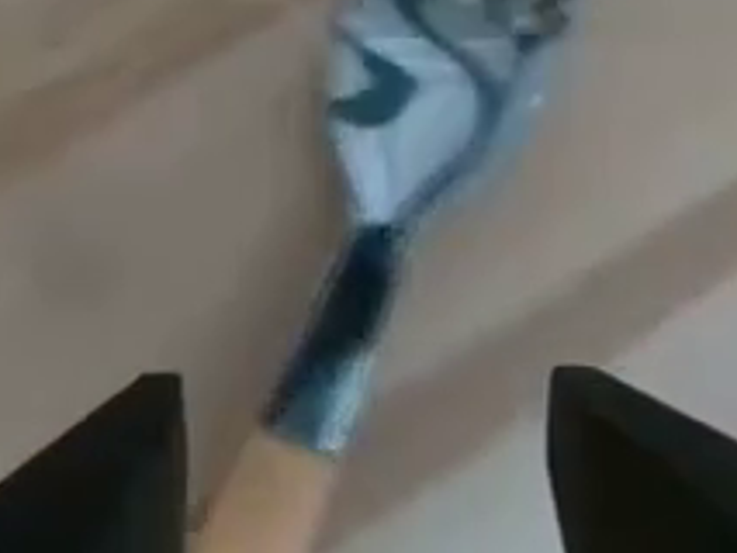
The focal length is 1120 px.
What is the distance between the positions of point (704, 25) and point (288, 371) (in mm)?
56

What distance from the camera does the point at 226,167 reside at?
0.111 metres

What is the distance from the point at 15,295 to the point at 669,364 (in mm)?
73

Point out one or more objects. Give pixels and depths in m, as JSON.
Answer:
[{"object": "fork", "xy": [434, 74], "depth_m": 0.112}]

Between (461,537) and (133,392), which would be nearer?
(133,392)

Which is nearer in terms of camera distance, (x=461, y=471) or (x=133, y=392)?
(x=133, y=392)

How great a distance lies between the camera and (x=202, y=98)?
108mm

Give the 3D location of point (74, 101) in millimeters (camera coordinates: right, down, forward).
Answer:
(-28, -17, 105)

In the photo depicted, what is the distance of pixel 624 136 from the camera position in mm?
121

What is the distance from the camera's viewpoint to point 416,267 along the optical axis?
0.120 meters

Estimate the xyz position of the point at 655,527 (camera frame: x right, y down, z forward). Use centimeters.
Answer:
(2.1, 1.9, 8.6)

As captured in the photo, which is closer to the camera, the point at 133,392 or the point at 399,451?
the point at 133,392

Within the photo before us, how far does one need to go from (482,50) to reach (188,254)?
3.6cm

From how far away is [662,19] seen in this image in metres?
0.117

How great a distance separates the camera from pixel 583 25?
0.115 meters

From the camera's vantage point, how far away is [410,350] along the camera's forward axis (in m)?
0.123

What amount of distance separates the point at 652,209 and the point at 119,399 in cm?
6.2

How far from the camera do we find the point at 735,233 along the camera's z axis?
0.128 metres
